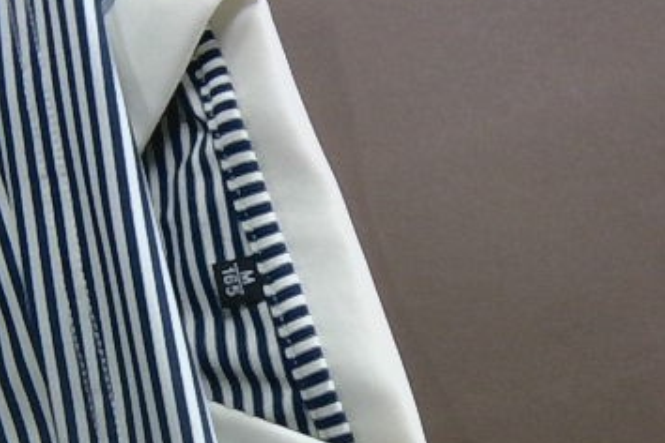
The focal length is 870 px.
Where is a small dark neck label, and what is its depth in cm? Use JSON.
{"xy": [239, 286], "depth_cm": 25.8}
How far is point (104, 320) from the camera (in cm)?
25.6
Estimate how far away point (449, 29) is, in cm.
26.9
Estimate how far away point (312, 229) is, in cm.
25.9
